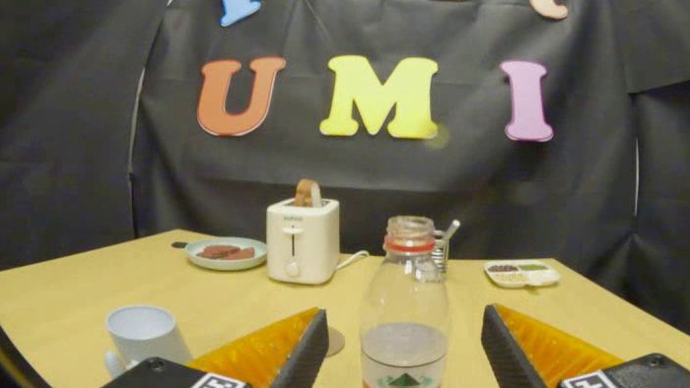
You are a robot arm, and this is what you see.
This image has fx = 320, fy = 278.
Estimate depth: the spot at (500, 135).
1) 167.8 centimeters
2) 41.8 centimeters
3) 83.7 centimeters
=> 3
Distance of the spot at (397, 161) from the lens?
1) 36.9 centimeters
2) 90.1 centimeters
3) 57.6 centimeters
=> 2
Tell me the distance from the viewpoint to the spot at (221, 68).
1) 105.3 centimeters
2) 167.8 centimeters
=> 1
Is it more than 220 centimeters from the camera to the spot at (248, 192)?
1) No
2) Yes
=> 1
